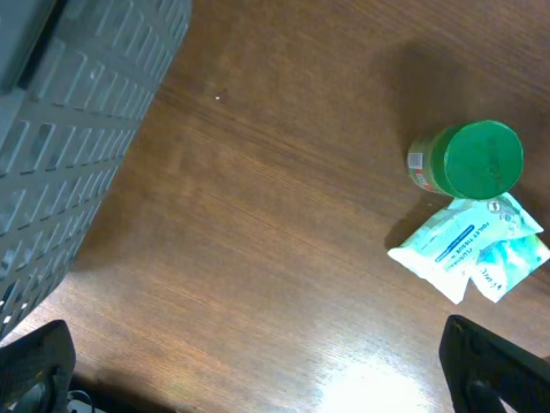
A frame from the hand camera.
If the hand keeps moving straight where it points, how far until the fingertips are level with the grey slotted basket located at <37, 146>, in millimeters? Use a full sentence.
Along the tool axis, the grey slotted basket located at <37, 146> sits beyond the tool tip by 105 millimeters.

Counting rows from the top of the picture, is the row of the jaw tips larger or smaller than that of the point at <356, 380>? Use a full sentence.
The row number is smaller for the jaw tips.

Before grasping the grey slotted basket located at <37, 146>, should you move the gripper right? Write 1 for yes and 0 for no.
0

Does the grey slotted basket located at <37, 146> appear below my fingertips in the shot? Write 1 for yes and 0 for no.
0.

